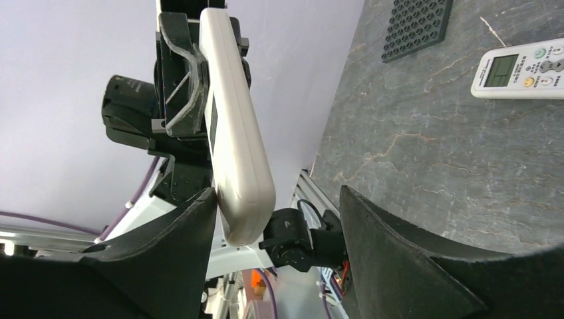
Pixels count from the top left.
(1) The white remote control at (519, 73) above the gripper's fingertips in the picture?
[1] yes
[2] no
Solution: 1
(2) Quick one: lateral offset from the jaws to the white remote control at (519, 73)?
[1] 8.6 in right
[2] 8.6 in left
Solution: 1
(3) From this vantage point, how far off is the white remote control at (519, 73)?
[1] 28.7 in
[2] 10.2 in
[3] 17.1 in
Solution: 2
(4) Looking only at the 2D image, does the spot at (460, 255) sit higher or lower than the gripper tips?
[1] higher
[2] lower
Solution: 2
